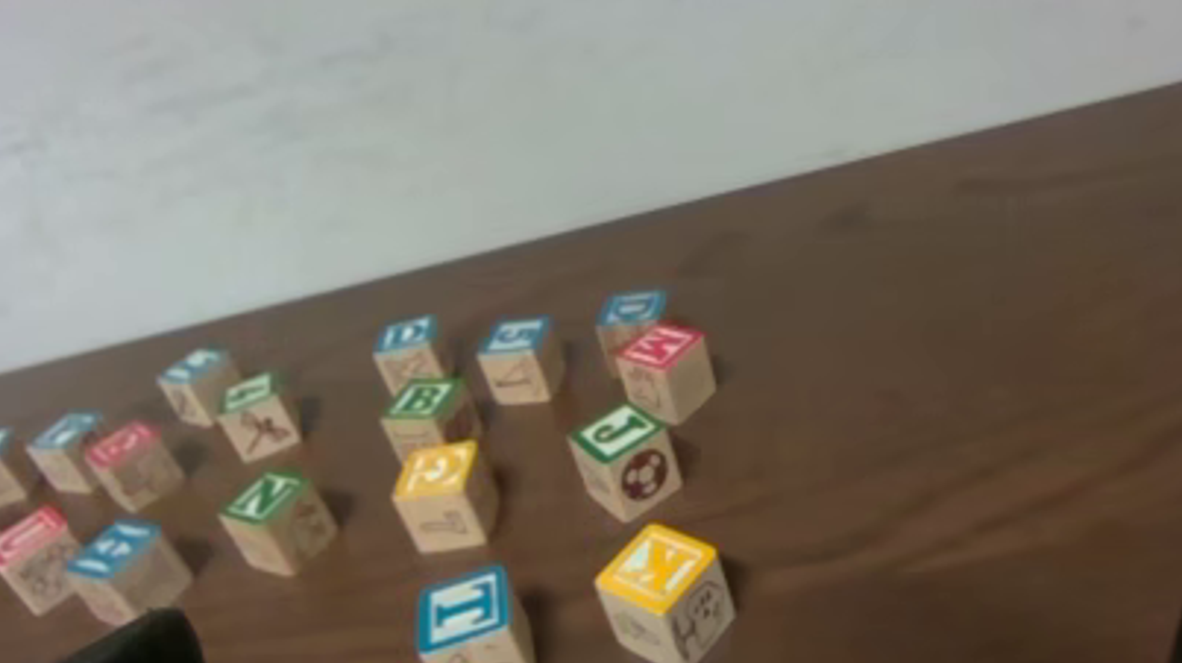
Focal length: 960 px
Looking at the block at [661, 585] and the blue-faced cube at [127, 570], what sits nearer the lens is the block.
